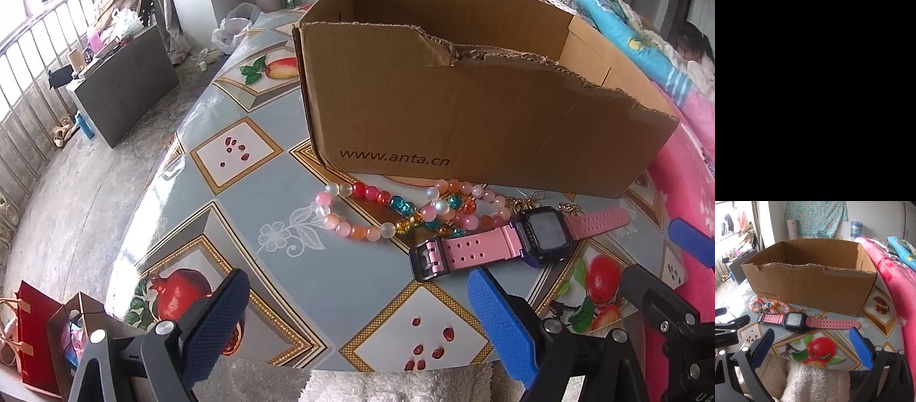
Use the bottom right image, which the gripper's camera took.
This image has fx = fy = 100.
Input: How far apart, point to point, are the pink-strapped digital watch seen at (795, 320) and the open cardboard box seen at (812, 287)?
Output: About 2.8 in.
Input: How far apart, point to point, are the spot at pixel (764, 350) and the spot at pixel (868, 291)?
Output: About 6.4 in.
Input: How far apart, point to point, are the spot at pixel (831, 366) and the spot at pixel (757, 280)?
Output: About 10.0 in.
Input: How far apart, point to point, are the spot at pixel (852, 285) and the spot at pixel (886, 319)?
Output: About 5.5 in.
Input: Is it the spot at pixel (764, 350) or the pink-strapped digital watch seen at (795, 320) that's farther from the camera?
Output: The pink-strapped digital watch seen at (795, 320).
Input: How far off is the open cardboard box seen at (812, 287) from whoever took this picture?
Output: About 6.7 in.
